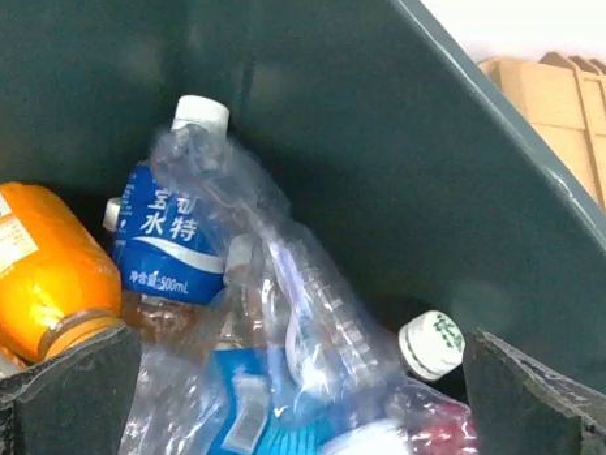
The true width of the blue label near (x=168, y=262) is 4.8 centimeters.
